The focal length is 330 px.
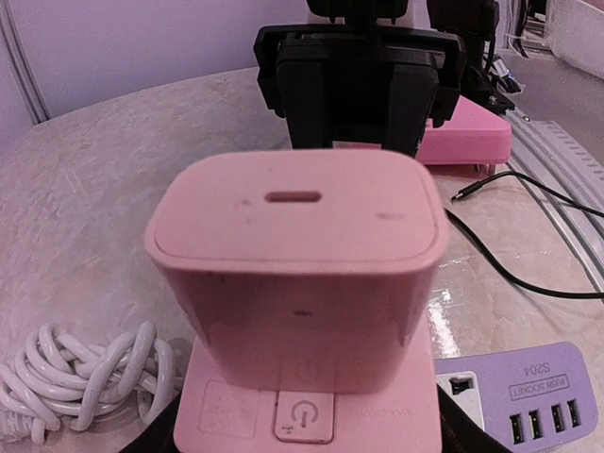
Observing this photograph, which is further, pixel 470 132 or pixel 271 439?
pixel 470 132

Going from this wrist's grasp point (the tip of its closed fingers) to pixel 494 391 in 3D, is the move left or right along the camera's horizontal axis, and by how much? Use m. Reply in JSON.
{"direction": "right", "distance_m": 0.079}

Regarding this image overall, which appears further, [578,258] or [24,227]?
[24,227]

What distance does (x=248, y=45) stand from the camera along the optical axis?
54.0cm

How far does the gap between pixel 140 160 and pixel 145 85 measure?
1.145ft

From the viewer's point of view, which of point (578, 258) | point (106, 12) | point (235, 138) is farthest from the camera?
point (106, 12)

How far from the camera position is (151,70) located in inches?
21.63

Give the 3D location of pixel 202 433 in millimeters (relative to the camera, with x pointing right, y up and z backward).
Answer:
(-22, -46, -62)

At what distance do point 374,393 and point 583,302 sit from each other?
19.4 centimetres

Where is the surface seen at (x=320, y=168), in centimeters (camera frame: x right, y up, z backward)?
(0.3, 1.1, -6.1)

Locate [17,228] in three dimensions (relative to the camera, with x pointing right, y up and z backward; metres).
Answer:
(-0.306, -0.002, -0.266)

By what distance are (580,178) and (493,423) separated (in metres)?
0.274

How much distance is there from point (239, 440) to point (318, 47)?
150 mm

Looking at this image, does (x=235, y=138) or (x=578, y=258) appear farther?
(x=235, y=138)

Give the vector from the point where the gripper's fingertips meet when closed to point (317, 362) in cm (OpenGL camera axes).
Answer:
(0.2, 2.4, 3.3)

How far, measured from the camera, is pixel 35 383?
0.360 feet

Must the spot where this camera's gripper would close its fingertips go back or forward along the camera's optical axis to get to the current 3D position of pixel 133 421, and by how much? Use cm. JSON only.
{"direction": "forward", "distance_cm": 4.6}

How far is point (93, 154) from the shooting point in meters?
0.354

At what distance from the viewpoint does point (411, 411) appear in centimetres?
6.3

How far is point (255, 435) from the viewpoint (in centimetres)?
6.2

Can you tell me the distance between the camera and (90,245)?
237 mm

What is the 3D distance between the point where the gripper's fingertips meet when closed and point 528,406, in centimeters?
9.7

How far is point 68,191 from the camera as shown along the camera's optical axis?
0.301 m

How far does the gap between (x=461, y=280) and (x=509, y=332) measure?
0.044 meters

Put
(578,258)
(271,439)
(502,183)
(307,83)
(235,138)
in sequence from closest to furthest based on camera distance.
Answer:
(271,439) → (307,83) → (578,258) → (502,183) → (235,138)

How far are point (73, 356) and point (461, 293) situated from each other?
21.2cm

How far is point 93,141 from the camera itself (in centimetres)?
38.1
